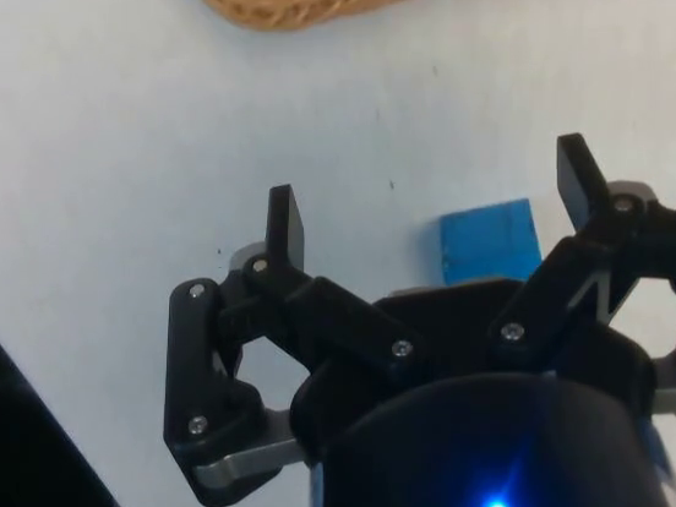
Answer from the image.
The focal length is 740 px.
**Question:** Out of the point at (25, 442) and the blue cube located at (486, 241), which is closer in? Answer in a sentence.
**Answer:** Of the point at (25, 442) and the blue cube located at (486, 241), the lower depth value goes to the blue cube located at (486, 241).

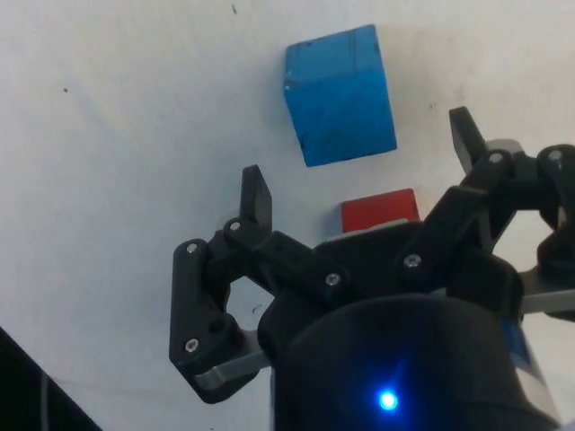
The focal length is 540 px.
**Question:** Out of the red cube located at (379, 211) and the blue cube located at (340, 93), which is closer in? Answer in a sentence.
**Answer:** Of the red cube located at (379, 211) and the blue cube located at (340, 93), the lower depth value goes to the blue cube.

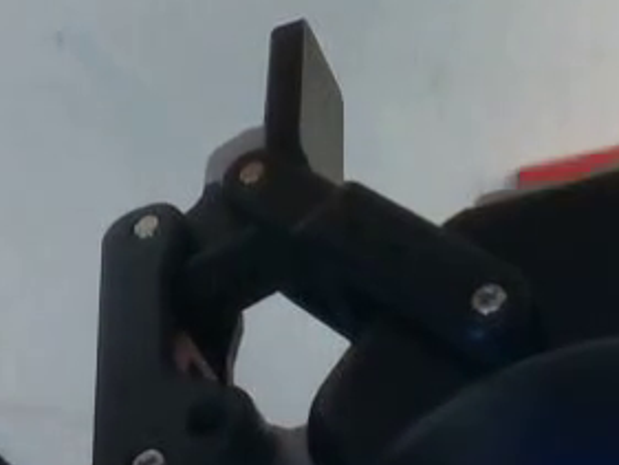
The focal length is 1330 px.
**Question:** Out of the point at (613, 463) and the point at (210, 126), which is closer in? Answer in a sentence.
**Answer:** Of the point at (613, 463) and the point at (210, 126), the lower depth value goes to the point at (613, 463).

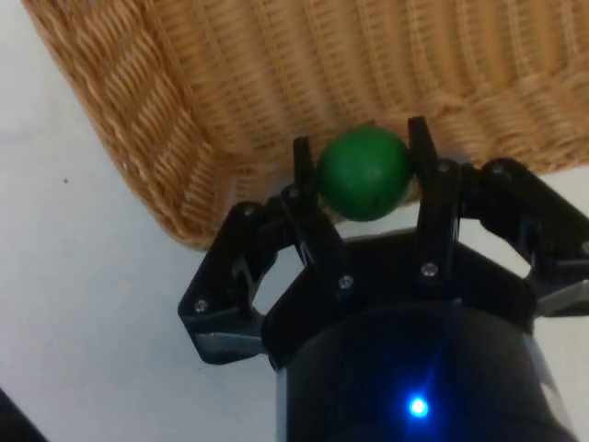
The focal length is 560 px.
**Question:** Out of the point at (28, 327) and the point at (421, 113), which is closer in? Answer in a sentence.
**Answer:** Of the point at (28, 327) and the point at (421, 113), the lower depth value goes to the point at (421, 113).

